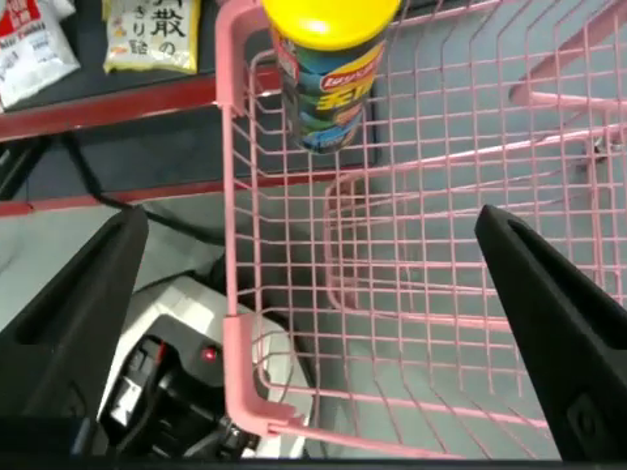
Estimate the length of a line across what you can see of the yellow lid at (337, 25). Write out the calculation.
Real span: about 5.3 cm
Edge pixels: (273, 25), (387, 25)
Span in pixels = 387 - 273 = 114 px
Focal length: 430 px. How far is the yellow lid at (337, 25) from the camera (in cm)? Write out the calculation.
Distance = focal length * real span / span in pixels = 430 * 5.3 / 114 = 20.0 cm
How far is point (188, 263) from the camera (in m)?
1.123
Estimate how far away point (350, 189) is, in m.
0.922
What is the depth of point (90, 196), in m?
1.076
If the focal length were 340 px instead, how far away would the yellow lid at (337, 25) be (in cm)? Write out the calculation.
Distance = focal length * real span / span in pixels = 340 * 5.3 / 114 = 15.8 cm
